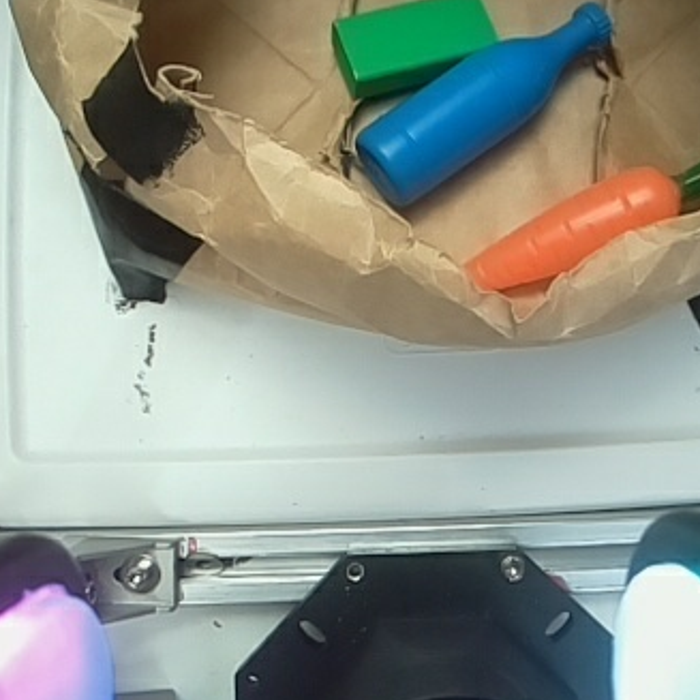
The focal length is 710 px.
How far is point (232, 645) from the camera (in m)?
0.28
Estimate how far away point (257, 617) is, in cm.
28.3
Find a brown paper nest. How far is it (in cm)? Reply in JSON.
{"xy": [330, 247], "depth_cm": 17.0}
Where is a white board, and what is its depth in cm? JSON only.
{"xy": [394, 418], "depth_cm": 28.6}
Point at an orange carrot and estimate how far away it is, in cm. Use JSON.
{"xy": [585, 227], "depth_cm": 26.0}
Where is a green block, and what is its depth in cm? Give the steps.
Position in the image: (414, 37)
Opposite edges: (340, 64), (493, 25)
Size in pixels = sqrt((493 - 340)**2 + (64 - 25)**2) = 158 px
Real size ~ 6.4 cm
Distance from the camera = focal length * real size / size in pixels = 710 * 6.4 / 158 = 28.8 cm
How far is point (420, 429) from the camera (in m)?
0.28
